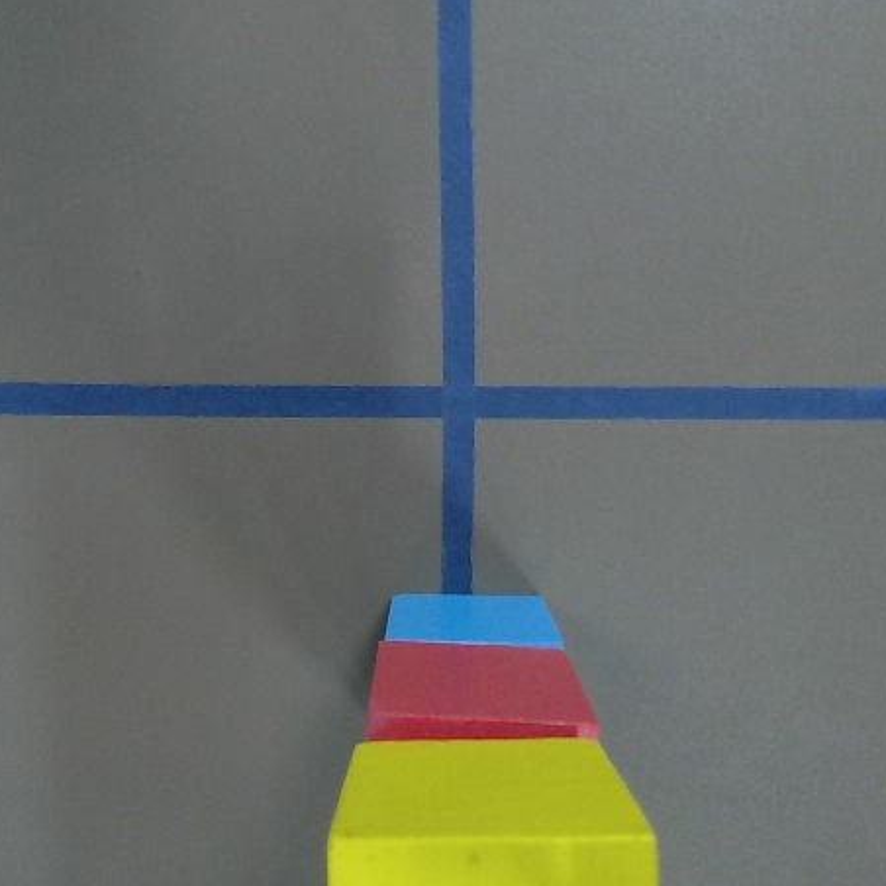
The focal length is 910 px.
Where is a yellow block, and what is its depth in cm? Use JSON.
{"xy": [457, 836], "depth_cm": 13.5}
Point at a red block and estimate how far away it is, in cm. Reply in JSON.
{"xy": [436, 689], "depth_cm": 21.2}
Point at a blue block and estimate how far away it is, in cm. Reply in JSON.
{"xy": [422, 618], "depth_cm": 26.5}
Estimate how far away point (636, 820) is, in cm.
14.1
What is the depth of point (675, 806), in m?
0.298
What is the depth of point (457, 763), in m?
0.159
